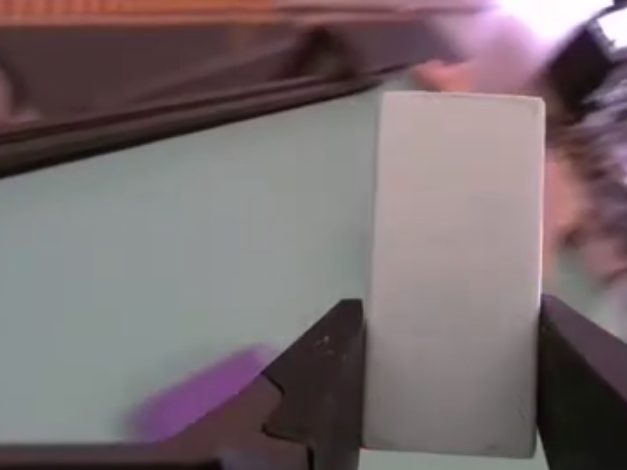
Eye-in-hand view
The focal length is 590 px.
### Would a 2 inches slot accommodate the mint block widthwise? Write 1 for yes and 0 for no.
1

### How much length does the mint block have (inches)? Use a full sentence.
At full length, the mint block measures close to 2.4 inches.

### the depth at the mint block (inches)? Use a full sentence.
The scene depth at the mint block is 3.9 inches.

